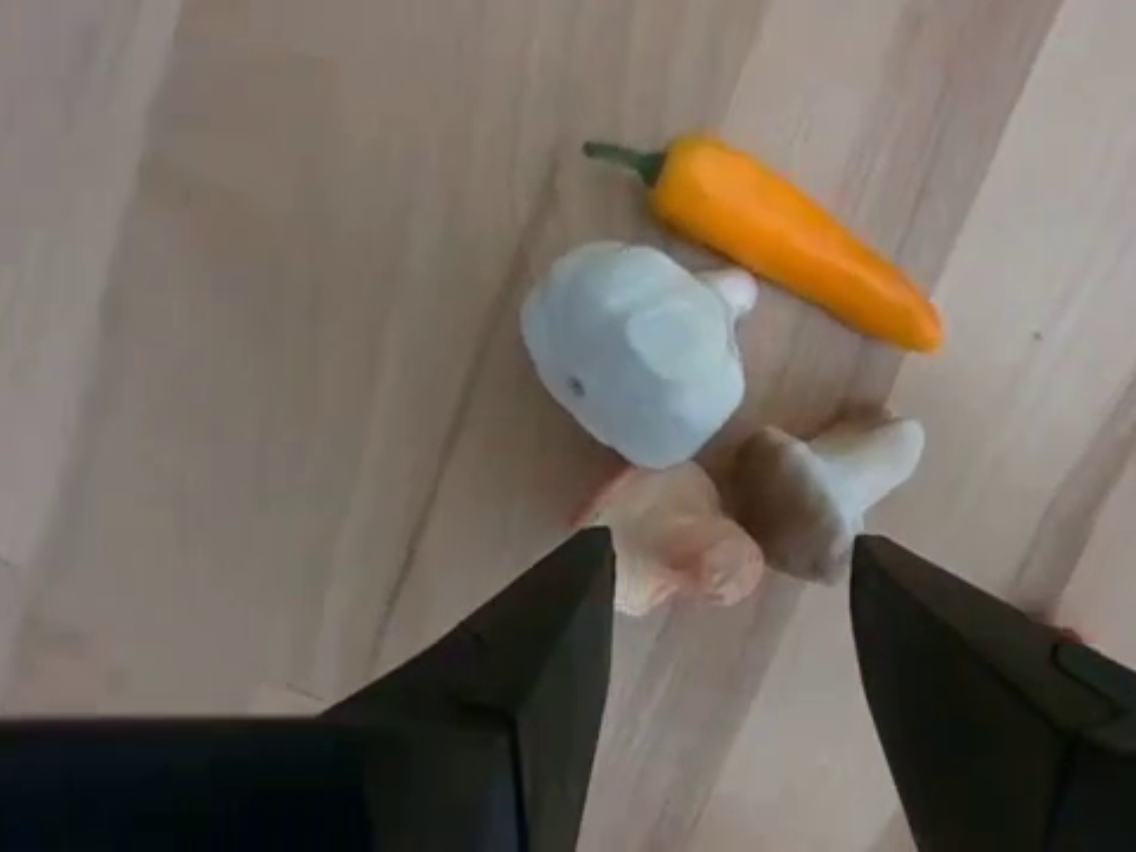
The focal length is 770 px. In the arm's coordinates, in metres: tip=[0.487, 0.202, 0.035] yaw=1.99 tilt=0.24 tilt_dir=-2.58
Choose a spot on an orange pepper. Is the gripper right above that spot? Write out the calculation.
Orange pepper: at (720, 197)
Going straight down, the gripper lands at: (742, 540)
Gap right in the image: about -0.003 m
Gap up in the image: about 0.054 m
Image right, in the arm's axes = (cos(yaw), sin(yaw)) = (cos(1.99), sin(1.99)) = (-0.407, 0.913)
Image up, in the arm's axes = (-sin(yaw), cos(yaw)) = (-0.913, -0.407)
Move = gap right * image right + gap up * image up = -0.003 * (-0.407, 0.913) + 0.054 * (-0.913, -0.407) = (-0.048, -0.025) m
New position = tip + move = (0.487, 0.202) + (-0.048, -0.025) = (0.439, 0.177) m
Distance to move = sqrt((-0.048)^2 + (-0.025)^2) = 0.054 m
Lined up (within 0.02 m)? 0.054 >= 0.02, so no
